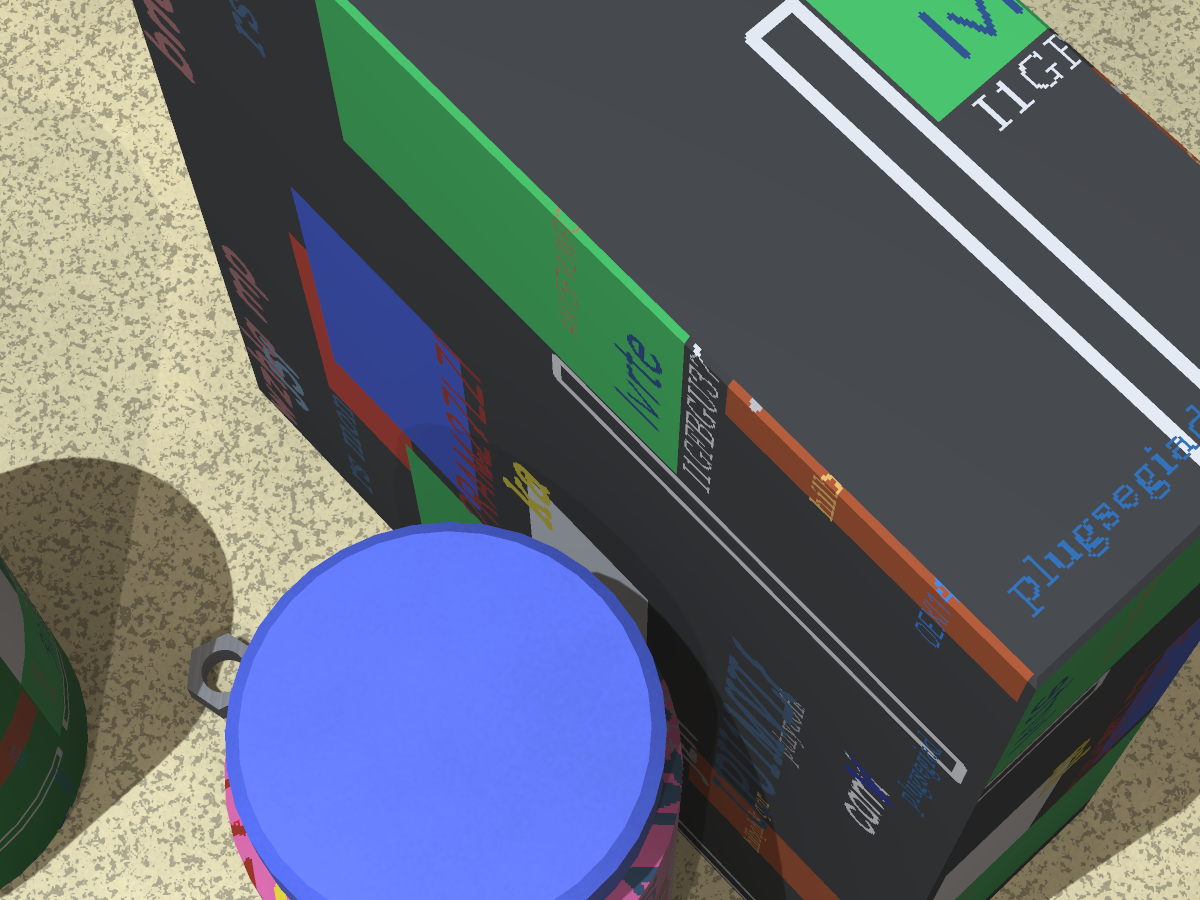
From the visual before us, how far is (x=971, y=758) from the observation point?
0.319 meters

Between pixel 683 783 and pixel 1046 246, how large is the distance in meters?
0.186

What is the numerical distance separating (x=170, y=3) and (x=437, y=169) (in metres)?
0.068

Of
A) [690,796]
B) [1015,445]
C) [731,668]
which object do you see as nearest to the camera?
[1015,445]

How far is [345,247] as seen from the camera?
0.392 meters

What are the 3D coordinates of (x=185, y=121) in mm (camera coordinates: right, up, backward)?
(-64, 50, -419)

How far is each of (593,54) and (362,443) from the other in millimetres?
186

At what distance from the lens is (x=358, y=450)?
49.2 centimetres

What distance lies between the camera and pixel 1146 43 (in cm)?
55.9

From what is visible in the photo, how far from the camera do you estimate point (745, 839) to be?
1.496ft

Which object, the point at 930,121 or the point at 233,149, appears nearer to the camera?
the point at 930,121

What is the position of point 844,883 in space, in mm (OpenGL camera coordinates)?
(38, -67, -419)

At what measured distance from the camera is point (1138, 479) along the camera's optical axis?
290mm

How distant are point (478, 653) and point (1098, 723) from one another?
0.287 feet

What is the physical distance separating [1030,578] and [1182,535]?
0.056 ft

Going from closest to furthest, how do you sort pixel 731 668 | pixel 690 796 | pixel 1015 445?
pixel 1015 445, pixel 731 668, pixel 690 796

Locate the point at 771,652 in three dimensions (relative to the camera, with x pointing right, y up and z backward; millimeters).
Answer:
(23, -27, -358)

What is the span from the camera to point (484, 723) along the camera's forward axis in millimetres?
355

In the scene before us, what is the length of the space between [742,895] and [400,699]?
0.506ft

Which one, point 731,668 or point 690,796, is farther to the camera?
point 690,796

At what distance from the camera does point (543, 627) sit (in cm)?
35.9

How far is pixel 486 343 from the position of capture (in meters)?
0.366

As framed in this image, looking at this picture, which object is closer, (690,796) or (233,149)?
(233,149)
